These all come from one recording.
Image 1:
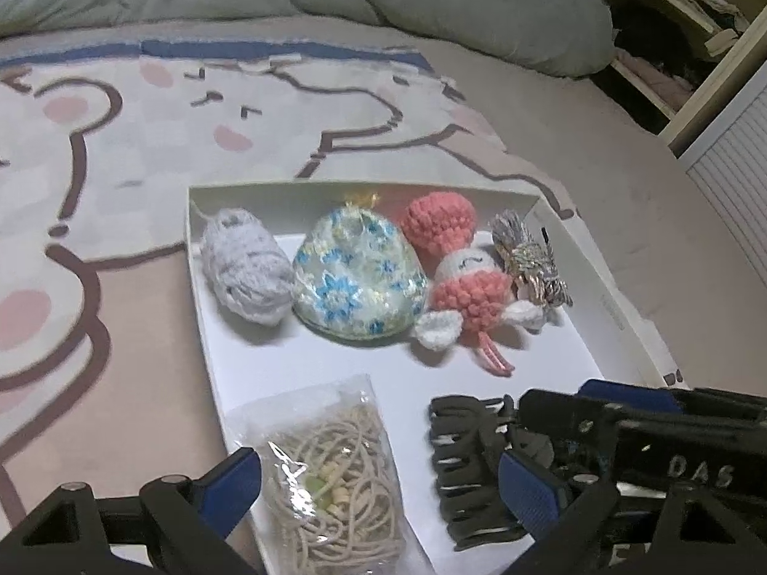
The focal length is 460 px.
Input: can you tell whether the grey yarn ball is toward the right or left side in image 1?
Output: Left
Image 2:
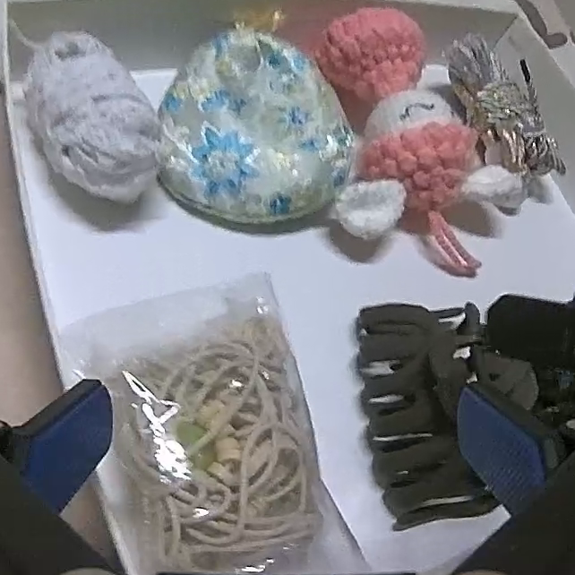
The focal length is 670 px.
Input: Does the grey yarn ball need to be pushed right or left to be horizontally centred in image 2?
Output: Right
